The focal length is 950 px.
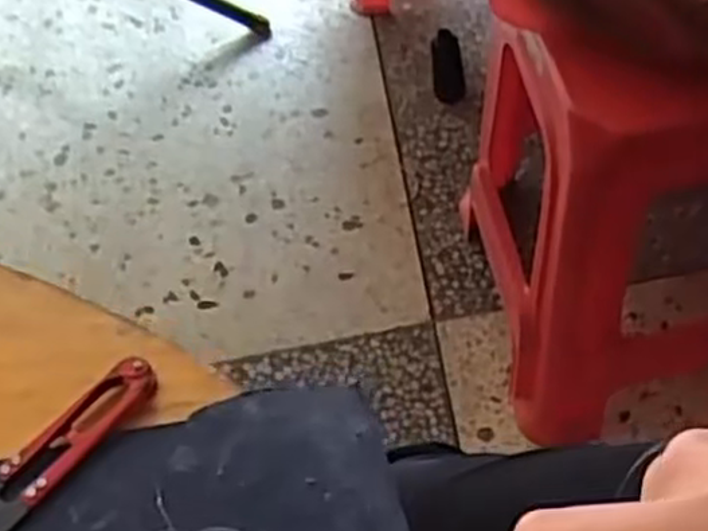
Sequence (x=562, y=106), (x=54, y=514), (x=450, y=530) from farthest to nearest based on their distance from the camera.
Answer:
(x=562, y=106) > (x=450, y=530) > (x=54, y=514)

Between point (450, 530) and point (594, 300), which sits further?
point (594, 300)

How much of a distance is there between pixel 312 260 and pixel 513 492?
79.0cm

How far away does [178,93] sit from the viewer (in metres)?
1.46

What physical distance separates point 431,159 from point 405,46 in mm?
219

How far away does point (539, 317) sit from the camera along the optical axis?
0.98 m

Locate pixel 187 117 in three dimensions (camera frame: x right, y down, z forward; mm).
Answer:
(-227, -205, 1445)

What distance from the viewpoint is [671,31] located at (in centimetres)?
69.0

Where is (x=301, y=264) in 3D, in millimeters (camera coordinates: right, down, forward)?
(-63, 1, 1293)

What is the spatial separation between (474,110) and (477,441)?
1.701 feet

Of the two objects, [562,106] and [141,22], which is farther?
[141,22]

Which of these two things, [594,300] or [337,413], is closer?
[337,413]

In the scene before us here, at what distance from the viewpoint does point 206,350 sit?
1231 millimetres

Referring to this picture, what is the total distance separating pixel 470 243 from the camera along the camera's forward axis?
1.26m

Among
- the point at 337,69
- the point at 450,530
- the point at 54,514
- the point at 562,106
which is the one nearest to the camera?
the point at 54,514

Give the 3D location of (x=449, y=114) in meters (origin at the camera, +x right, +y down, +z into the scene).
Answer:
(0.143, -0.214, 1.396)

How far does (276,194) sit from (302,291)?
0.529ft

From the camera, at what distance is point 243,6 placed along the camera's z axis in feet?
5.03

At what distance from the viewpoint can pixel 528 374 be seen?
107.0 cm

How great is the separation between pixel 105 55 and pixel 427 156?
20.32 inches

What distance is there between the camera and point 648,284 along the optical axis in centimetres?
118.7

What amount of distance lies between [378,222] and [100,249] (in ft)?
1.19

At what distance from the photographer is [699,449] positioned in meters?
0.19
